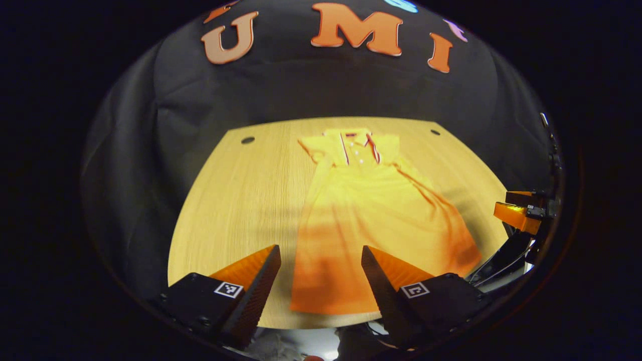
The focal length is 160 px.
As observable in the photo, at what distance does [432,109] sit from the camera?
21.53 inches

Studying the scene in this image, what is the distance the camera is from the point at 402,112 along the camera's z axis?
595mm

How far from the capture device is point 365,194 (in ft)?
0.97

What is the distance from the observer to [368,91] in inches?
21.29

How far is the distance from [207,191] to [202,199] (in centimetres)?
2.7

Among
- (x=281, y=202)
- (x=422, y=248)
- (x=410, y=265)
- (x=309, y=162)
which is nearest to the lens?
(x=410, y=265)

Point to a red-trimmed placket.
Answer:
(357, 143)

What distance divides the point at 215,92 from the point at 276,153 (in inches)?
17.22

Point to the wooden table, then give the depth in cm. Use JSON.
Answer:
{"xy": [235, 200], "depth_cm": 29.6}

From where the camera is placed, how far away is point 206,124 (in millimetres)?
523

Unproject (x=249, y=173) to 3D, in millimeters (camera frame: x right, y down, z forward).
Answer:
(-175, -28, 362)

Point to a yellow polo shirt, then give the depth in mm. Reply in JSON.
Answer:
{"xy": [371, 210], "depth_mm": 267}

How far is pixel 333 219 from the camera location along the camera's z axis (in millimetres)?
258

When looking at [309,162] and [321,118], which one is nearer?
[309,162]

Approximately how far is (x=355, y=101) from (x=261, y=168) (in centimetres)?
49.9

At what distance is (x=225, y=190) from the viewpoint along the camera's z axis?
1.048 feet

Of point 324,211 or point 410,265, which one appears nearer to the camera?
point 410,265

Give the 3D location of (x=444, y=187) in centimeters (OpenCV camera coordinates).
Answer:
(29.3, 0.9, 29.9)

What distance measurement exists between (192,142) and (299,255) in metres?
0.75

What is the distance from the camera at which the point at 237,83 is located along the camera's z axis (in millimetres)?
437
